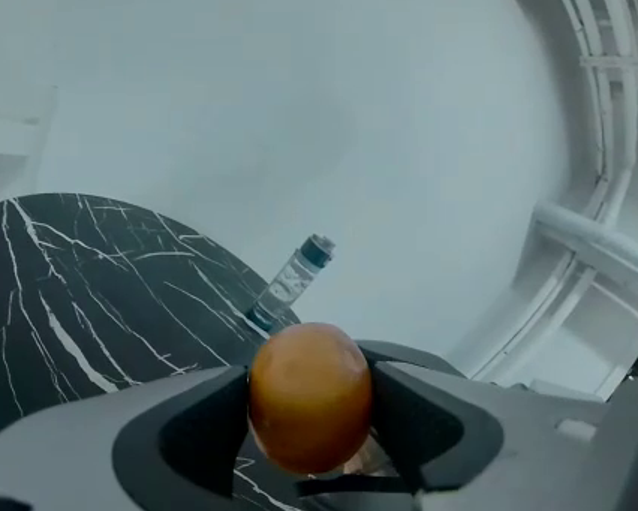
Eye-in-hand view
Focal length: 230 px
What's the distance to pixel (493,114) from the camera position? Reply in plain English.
Looking through the camera, pixel (493,114) is about 83.2 cm away.

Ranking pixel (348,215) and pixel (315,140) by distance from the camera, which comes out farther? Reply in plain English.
Seen from the camera, of pixel (348,215) and pixel (315,140) the further one is pixel (348,215).

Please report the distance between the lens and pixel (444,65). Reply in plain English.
Measured from the camera, pixel (444,65) is 68.7 cm away.

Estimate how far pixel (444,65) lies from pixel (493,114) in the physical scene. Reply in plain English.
In the real scene, pixel (493,114) and pixel (444,65) are separated by 37.9 cm, point to point.

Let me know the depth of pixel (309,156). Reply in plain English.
Pixel (309,156) is at a depth of 71.4 cm.

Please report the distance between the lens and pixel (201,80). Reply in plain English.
The estimated depth of pixel (201,80) from the camera is 52.7 cm.

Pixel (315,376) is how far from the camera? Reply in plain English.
The distance between the lens and pixel (315,376) is 9.6 cm.

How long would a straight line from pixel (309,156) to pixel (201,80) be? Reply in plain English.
The straight-line distance between pixel (309,156) and pixel (201,80) is 42.0 cm.

